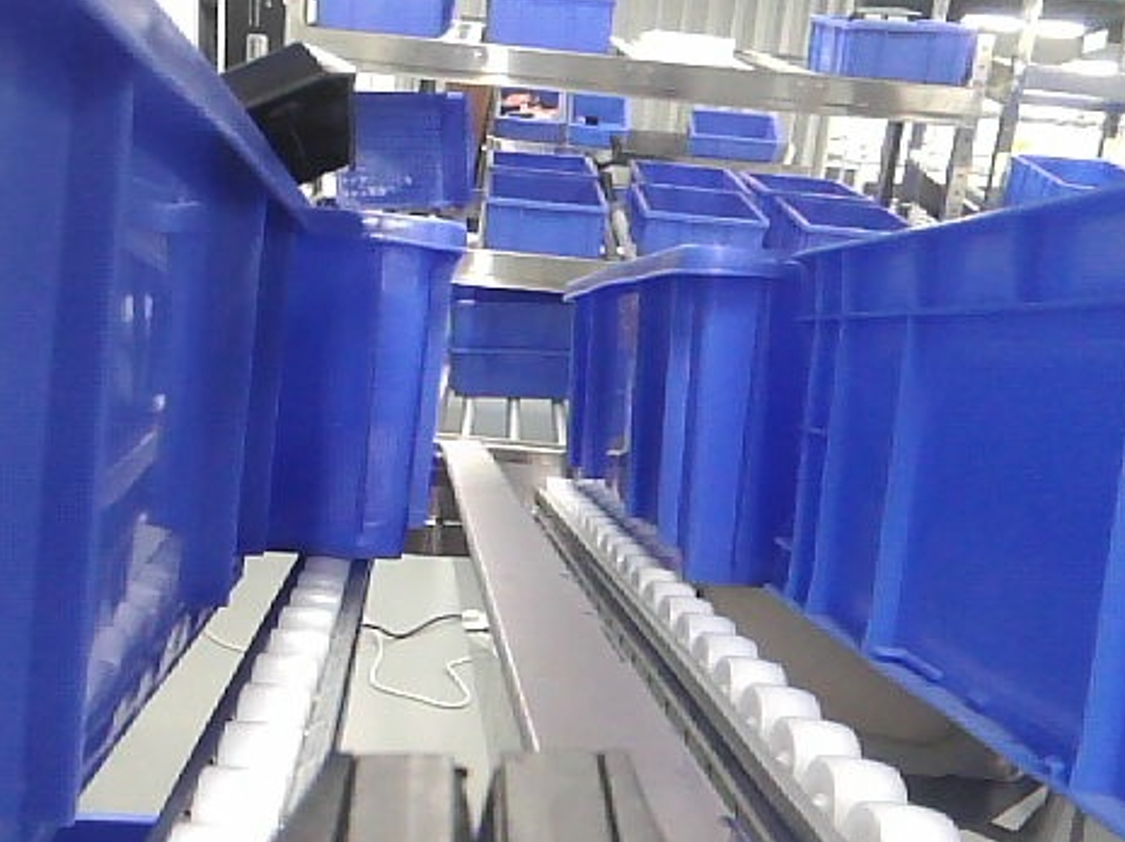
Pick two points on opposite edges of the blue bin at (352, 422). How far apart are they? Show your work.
Actual span ~ 16.7 cm
Edge pixels: (334, 554), (382, 216)
Apparent span = sqrt((382 - 334)**2 + (554 - 216)**2) = 341 px
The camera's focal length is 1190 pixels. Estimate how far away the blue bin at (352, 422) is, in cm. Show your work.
Distance = focal length * actual span / apparent span = 1190 * 16.7 / 341 = 58.3 cm
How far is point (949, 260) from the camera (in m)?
0.411
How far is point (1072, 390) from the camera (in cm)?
32.5
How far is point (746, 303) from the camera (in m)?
0.611
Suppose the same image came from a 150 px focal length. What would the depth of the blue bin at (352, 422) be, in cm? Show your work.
Distance = focal length * actual span / apparent span = 150 * 16.7 / 341 = 7.3 cm
